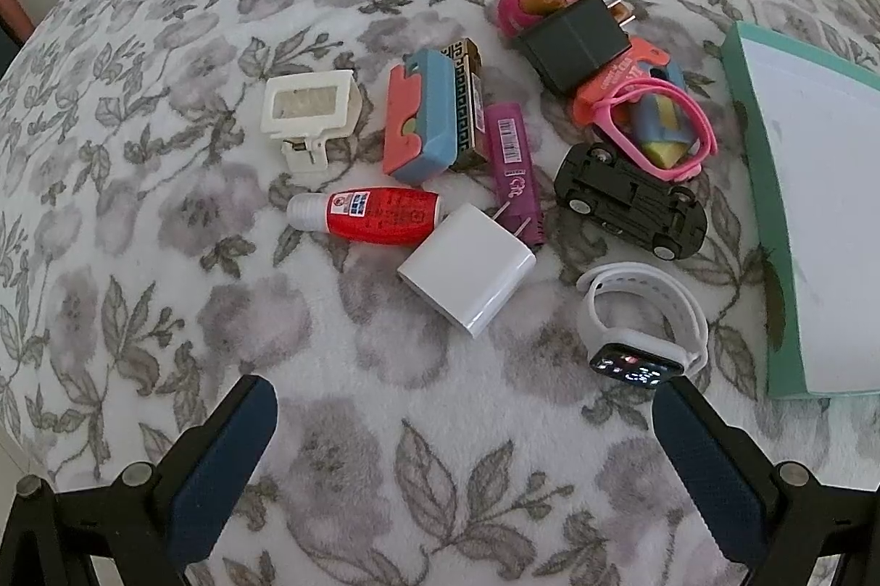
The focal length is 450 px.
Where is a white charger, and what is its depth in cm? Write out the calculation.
Location: (470, 266)
Edge pixels: (434, 306), (501, 226)
Size in the image = sqrt((501 - 434)^2 + (306 - 226)^2) = 104 px
Real size: about 4.2 cm
Depth = focal length * real size / size in the image = 450 * 4.2 / 104 = 18.2 cm
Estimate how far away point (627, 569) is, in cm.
15.0
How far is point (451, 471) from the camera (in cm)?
17.2
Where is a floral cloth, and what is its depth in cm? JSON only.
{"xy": [457, 514], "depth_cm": 16.5}
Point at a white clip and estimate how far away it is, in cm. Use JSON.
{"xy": [309, 109], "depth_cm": 21.5}
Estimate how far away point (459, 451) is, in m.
0.175
